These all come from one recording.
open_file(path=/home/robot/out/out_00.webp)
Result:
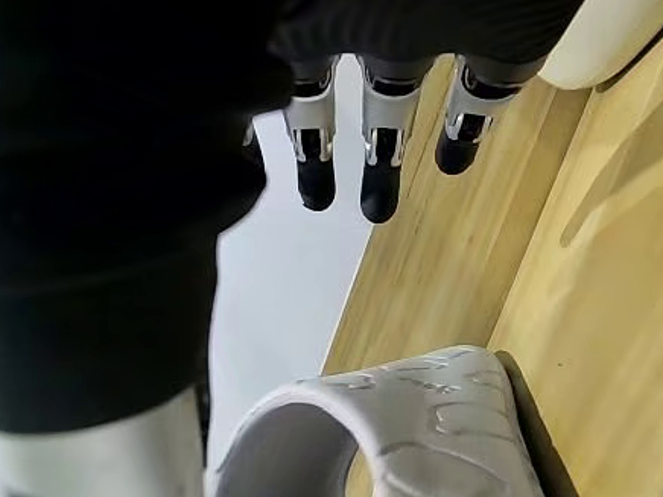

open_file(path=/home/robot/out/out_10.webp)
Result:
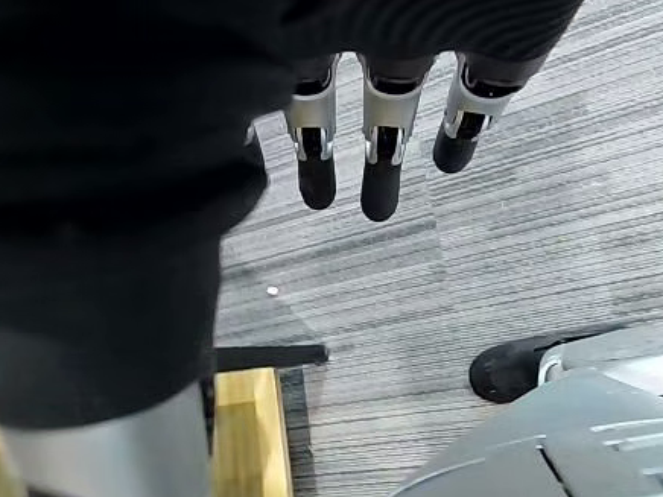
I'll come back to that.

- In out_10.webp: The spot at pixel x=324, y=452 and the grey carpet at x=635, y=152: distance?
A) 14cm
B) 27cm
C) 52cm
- C
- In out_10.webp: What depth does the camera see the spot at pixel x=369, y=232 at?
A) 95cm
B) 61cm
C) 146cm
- B
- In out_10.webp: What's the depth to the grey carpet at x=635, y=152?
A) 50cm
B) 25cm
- A
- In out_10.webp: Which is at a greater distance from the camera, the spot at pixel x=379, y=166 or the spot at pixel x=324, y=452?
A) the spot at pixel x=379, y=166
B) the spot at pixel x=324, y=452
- B
